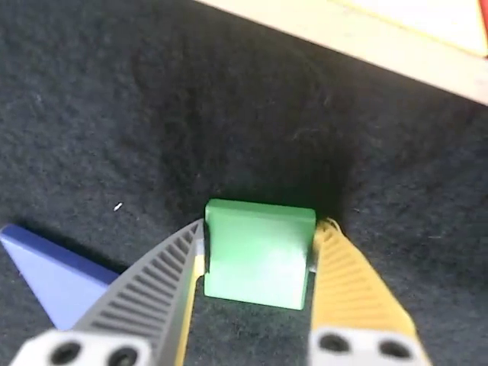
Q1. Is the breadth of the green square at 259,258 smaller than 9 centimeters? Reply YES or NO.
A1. YES

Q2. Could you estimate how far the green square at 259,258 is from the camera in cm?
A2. 12.8 centimeters

